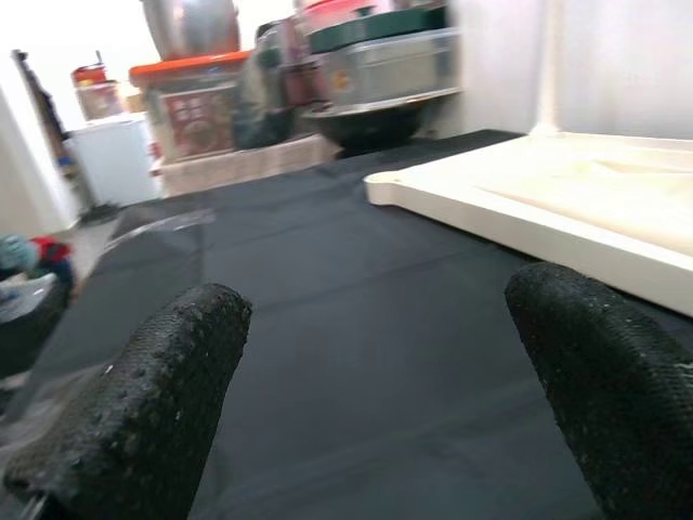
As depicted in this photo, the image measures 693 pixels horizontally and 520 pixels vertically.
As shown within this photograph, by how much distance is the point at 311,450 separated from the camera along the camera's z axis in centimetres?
24.7

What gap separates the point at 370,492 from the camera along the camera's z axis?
0.216 metres

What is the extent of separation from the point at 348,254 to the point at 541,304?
41.2cm

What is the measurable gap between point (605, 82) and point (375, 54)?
19.45 inches

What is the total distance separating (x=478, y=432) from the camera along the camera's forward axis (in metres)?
0.239

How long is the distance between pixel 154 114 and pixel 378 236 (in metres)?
1.048

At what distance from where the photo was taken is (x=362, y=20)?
39.74 inches

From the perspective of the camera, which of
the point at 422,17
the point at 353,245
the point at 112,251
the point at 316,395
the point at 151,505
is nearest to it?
the point at 151,505

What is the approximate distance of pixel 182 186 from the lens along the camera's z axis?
4.365 feet

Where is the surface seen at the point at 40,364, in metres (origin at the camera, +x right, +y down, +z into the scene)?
(-0.266, 0.096, 0.376)

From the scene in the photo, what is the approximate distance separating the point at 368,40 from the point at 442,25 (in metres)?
0.205

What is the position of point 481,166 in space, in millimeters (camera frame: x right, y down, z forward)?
(188, -126, 649)

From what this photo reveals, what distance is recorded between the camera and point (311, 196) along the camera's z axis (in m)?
0.735

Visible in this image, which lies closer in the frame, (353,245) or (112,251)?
(353,245)

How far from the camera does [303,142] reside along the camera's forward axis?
1.378 m

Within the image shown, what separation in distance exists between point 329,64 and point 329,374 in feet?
3.393

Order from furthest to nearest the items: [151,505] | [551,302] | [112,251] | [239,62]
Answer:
[239,62] > [112,251] > [551,302] > [151,505]

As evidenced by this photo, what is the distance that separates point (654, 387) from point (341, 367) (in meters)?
0.262

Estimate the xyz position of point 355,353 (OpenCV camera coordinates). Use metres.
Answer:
(0.002, 0.074, 0.323)

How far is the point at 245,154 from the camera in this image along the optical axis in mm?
1349

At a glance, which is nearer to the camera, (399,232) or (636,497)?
(636,497)

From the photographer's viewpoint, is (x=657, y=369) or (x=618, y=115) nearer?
(x=657, y=369)

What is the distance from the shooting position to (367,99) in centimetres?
106.8
